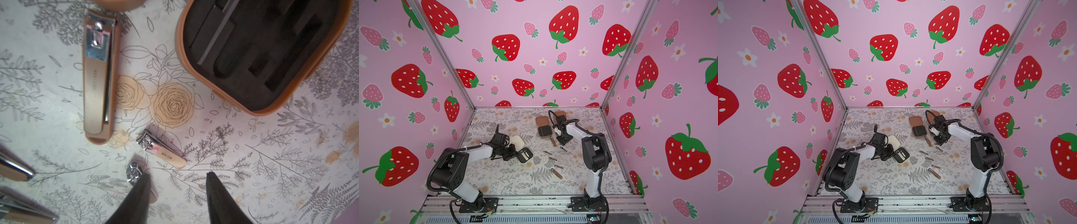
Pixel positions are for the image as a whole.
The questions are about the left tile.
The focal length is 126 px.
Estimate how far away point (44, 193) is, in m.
0.119
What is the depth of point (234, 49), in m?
0.093
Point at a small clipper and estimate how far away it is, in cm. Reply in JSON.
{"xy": [161, 153], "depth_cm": 11.5}
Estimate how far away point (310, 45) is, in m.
0.101
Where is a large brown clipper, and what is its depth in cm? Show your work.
Pixel: (98, 77)
Edge pixels: (93, 143), (104, 14)
Size in the image = sqrt((104 - 93)^2 + (143 - 14)^2) = 129 px
Real size: about 8.8 cm
Distance = focal length * real size / size in the image = 126 * 8.8 / 129 = 8.6 cm
